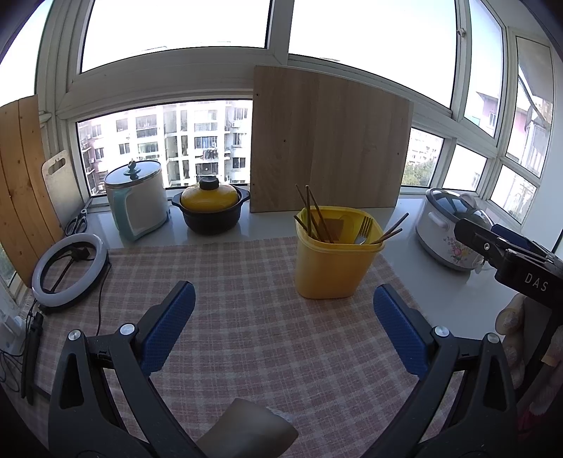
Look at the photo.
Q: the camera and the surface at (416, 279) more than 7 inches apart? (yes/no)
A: yes
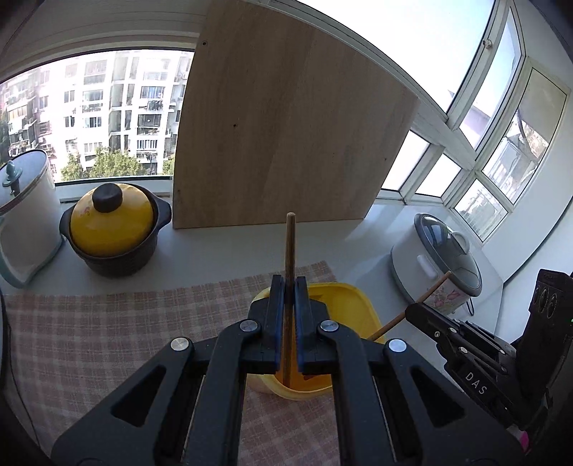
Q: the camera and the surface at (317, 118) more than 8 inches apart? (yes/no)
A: yes
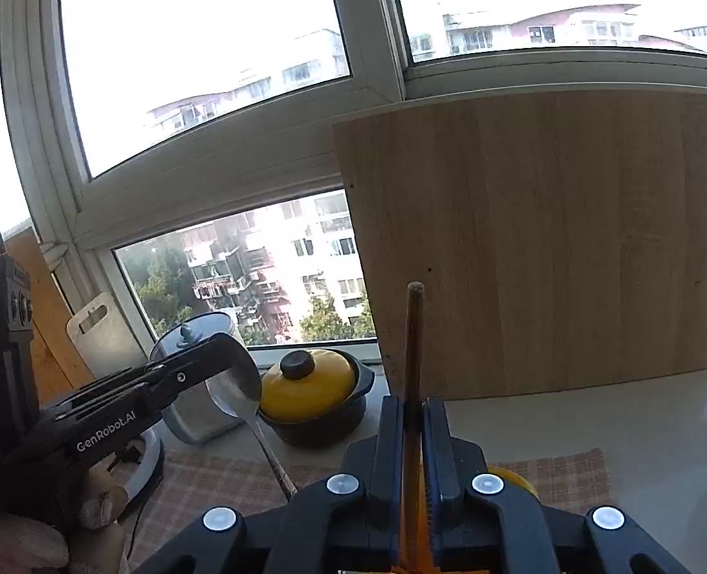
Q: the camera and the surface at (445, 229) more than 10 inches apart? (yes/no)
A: yes
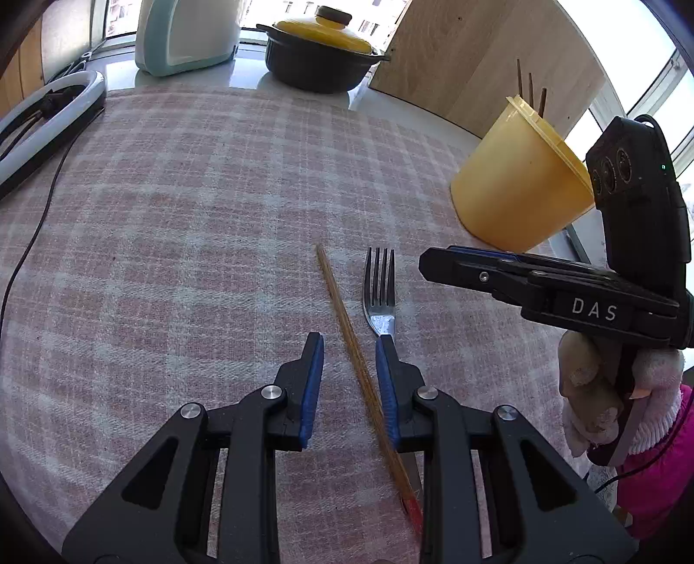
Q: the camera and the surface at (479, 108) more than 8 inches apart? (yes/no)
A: yes
